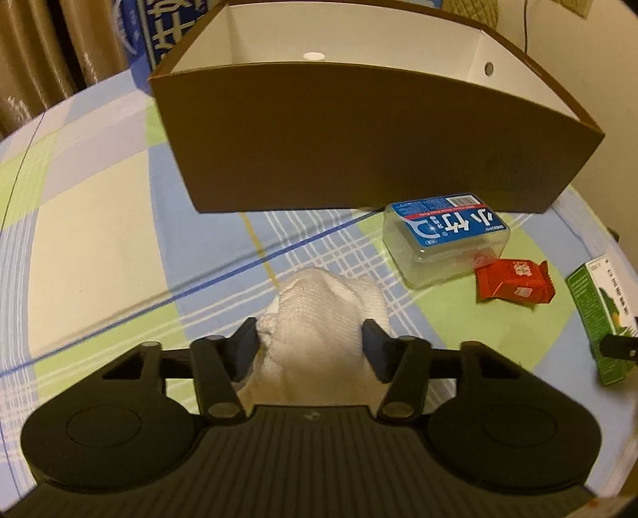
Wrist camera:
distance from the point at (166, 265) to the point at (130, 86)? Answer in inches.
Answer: 13.5
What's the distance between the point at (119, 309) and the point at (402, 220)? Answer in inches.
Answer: 8.0
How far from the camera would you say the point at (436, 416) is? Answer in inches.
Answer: 2.2
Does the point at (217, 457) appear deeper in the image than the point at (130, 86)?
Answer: No
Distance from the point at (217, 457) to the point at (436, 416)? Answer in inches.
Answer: 1.8
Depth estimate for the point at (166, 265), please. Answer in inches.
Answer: 7.7
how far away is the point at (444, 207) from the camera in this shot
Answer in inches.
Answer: 7.6
